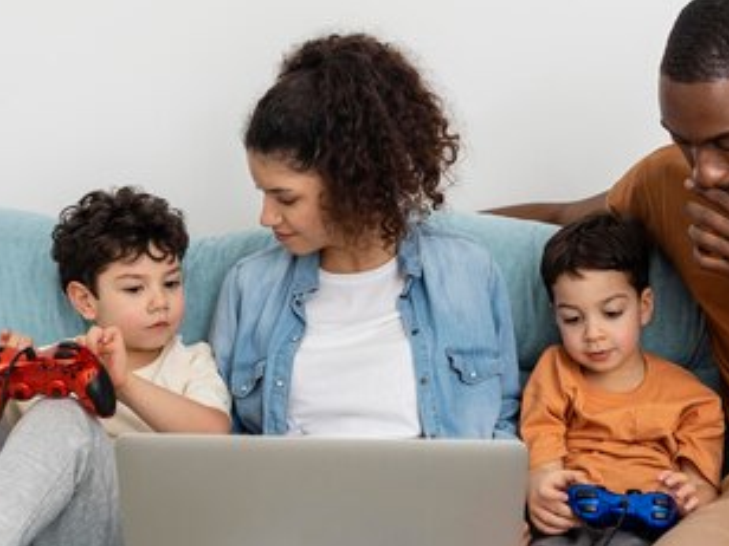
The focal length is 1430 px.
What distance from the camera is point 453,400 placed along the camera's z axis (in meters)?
1.95

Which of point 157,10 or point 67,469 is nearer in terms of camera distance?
point 67,469

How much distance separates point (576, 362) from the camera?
200 centimetres

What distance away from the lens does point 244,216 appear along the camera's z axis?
2.49 m

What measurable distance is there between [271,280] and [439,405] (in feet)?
0.99

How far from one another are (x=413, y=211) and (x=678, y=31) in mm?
451

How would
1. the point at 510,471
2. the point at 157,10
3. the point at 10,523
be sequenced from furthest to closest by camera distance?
the point at 157,10 > the point at 10,523 > the point at 510,471

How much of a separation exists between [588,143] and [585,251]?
0.54 metres

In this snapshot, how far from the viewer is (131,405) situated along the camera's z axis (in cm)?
185

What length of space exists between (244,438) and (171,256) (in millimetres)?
658

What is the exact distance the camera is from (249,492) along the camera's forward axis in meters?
1.44

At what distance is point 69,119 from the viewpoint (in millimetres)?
2484

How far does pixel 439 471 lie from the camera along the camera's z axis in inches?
55.3

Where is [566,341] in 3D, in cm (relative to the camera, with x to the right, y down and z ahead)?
(28, 9, 196)

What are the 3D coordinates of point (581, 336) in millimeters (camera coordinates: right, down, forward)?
(292, 86, 1932)

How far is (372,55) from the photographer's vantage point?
6.50 ft

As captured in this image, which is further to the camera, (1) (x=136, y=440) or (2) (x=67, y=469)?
(2) (x=67, y=469)

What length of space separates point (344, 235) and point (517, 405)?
0.35 m

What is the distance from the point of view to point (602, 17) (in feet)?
7.87

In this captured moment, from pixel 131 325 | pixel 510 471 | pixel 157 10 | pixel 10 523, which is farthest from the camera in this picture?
pixel 157 10

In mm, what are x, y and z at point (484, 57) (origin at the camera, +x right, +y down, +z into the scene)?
(203, -365, 2419)

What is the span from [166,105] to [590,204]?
76 centimetres

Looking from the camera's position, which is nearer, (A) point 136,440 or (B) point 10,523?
(A) point 136,440
